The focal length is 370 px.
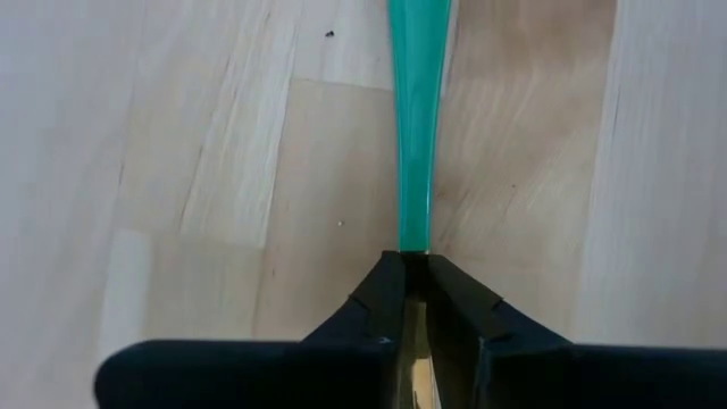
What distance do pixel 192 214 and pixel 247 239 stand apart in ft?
0.045

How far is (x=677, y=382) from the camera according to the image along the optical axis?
0.034 metres

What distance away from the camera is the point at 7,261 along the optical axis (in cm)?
8.3

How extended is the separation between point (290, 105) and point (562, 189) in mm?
65

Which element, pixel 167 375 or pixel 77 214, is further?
pixel 77 214

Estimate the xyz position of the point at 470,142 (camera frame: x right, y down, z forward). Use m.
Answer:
(0.024, -0.015, 0.083)

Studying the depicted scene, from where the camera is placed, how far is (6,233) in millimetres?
83

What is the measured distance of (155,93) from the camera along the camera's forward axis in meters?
0.082

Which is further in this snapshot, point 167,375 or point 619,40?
point 619,40

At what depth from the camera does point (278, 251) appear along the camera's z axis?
8.4 cm

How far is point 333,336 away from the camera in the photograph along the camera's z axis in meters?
0.060

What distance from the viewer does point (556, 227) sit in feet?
0.277

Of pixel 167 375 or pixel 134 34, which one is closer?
pixel 167 375

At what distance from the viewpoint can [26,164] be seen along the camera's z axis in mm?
82

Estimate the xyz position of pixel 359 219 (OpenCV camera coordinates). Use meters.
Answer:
(-0.002, 0.003, 0.084)

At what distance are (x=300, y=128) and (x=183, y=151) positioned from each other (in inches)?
1.06

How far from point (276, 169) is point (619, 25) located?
0.277 feet

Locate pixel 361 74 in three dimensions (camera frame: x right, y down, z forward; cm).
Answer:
(-0.1, -3.0, 8.2)

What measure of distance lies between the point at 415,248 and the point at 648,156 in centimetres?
5.8

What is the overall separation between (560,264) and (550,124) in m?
0.032

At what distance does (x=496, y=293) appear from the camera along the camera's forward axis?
0.280 ft
